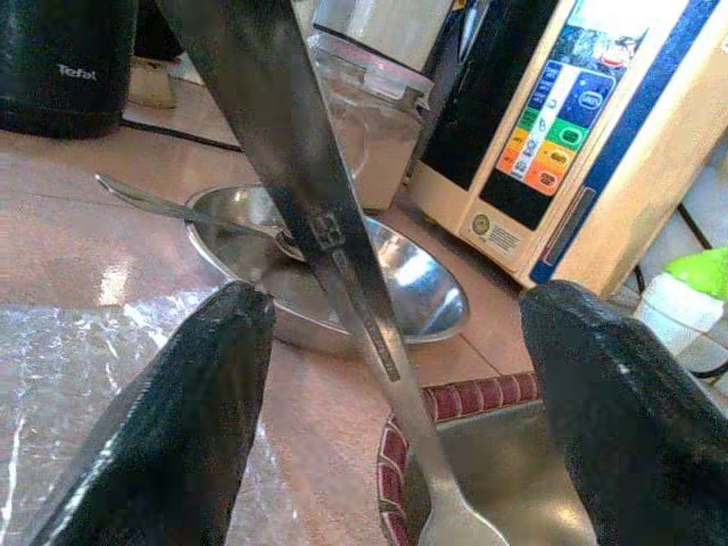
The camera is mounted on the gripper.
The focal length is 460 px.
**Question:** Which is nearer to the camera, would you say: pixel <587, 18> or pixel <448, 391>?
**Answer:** Pixel <448, 391>.

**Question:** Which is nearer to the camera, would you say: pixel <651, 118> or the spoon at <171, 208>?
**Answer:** The spoon at <171, 208>.

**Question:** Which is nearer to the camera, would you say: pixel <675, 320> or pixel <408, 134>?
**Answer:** Pixel <675, 320>.

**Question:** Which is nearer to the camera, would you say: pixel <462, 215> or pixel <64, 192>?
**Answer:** Pixel <64, 192>.

